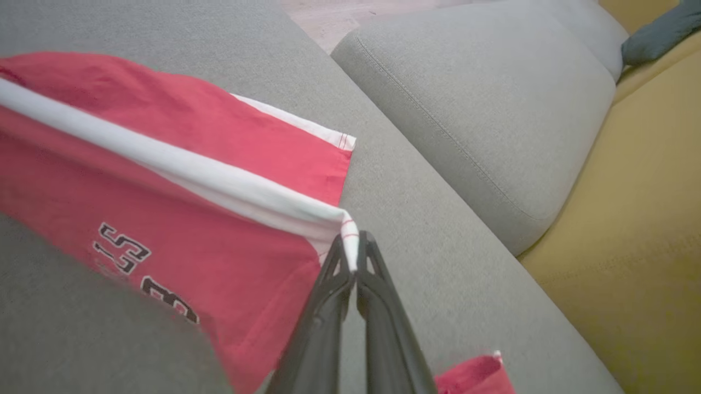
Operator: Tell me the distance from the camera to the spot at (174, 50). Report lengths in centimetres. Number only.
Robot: 30.0
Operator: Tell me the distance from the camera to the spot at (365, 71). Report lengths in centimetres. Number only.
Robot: 52.1
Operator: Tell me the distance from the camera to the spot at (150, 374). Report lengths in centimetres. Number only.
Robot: 17.9
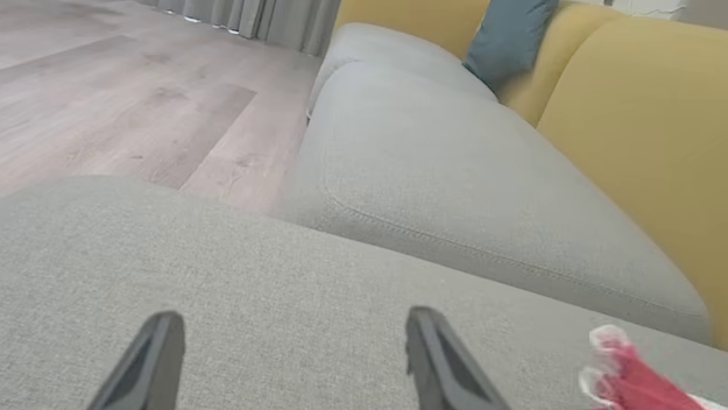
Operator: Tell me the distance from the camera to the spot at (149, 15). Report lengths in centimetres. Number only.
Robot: 336.3
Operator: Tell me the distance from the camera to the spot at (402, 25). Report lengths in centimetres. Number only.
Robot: 290.8
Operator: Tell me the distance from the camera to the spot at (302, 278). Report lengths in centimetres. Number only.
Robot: 40.7
